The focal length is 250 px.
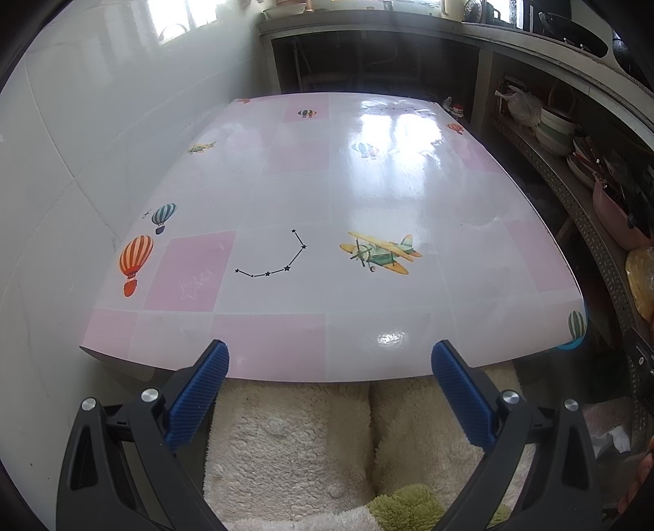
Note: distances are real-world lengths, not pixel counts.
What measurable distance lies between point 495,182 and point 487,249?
0.141 metres

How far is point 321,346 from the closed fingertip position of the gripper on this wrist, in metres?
0.046

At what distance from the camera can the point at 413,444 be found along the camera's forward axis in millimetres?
131

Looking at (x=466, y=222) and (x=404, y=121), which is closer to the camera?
(x=466, y=222)

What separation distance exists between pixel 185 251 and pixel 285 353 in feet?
0.543

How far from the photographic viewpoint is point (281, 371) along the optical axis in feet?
0.543

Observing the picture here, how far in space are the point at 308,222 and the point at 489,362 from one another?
0.207 meters

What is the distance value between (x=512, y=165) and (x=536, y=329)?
124.6 cm

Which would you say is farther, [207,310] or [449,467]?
[207,310]

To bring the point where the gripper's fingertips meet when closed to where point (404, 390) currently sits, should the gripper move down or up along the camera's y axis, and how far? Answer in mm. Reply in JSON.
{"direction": "down", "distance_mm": 43}

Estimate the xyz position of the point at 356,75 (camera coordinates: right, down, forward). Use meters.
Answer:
(0.173, -1.194, 1.151)

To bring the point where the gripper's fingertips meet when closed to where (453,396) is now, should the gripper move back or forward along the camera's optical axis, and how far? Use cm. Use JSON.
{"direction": "back", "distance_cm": 4.8}

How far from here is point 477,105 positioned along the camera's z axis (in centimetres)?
80.3

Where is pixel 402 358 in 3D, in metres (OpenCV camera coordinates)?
(0.052, 0.058, 0.163)

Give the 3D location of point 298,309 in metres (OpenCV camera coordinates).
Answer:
(-0.022, 0.027, 0.193)

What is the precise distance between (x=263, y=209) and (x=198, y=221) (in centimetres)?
8.4

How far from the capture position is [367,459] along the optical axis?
142mm

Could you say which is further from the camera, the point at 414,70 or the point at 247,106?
the point at 414,70

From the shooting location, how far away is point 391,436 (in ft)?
0.456

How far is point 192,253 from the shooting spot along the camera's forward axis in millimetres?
241

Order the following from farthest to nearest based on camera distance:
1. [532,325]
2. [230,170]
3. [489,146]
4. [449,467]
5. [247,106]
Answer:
[489,146] > [247,106] > [230,170] > [532,325] > [449,467]

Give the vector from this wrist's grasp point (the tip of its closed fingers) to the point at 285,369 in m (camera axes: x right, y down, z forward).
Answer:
(-0.029, 0.031, 0.035)

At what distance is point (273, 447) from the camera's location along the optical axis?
0.148 m

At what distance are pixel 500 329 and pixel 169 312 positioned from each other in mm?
288

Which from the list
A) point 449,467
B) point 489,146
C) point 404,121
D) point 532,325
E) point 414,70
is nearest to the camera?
point 449,467

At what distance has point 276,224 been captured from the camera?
25.2cm

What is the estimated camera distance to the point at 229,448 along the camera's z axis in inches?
5.77
